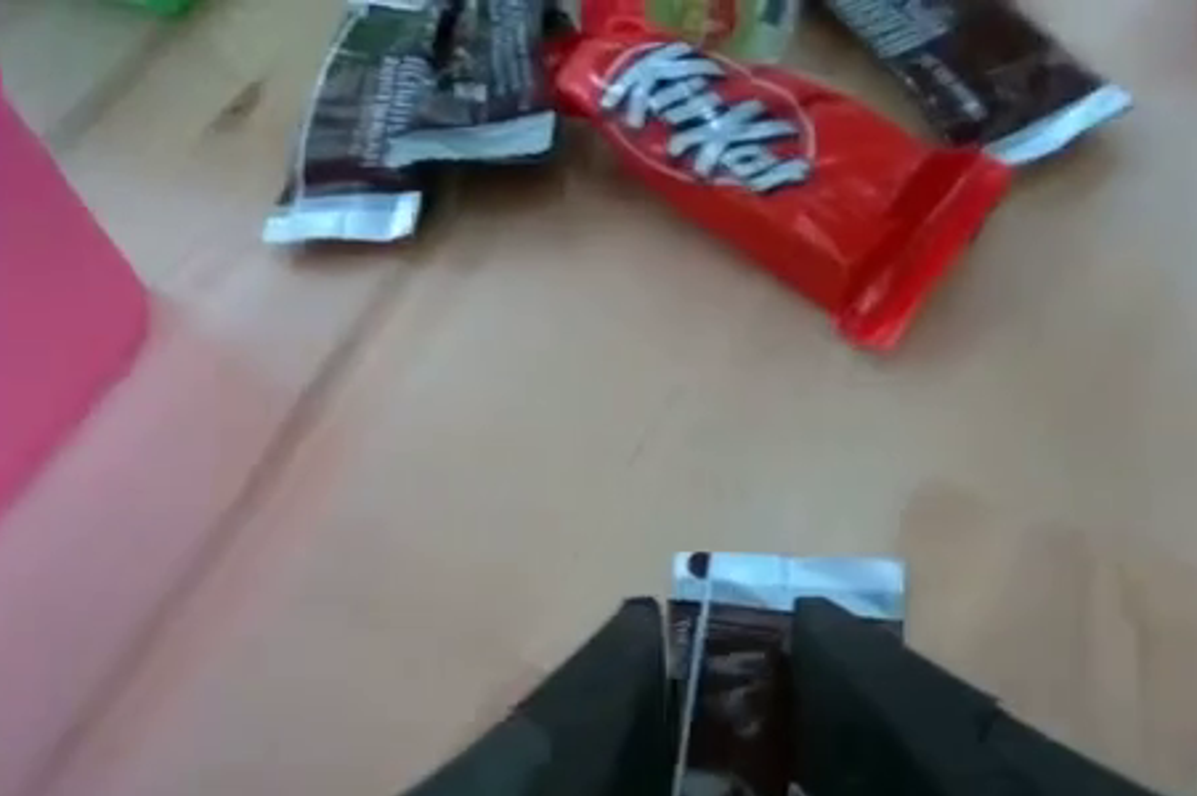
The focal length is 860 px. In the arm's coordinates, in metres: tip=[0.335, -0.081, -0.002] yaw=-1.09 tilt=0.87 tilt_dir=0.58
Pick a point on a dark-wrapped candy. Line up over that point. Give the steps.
Dark-wrapped candy: pixel (744, 715)
Where the gripper would land: (732, 634)
Gap right in the image ≈ 0.002 m
Gap up in the image ≈ -0.013 m
Image right, in the arm's axes = (cos(yaw), sin(yaw)) = (cos(-1.09), sin(-1.09)) = (0.462, -0.887)
Image up, in the arm's axes = (-sin(yaw), cos(yaw)) = (0.887, 0.462)
Move = gap right * image right + gap up * image up = 0.002 * (0.462, -0.887) + (-0.013) * (0.887, 0.462) = (-0.011, -0.008) m
Goal = tip + move = (0.335, -0.081) + (-0.011, -0.008) = (0.324, -0.089) m
Distance to move = sqrt((-0.011)^2 + (-0.008)^2) = 0.014 m
Lined up already (within 0.02 m)? 0.014 < 0.02, so yes
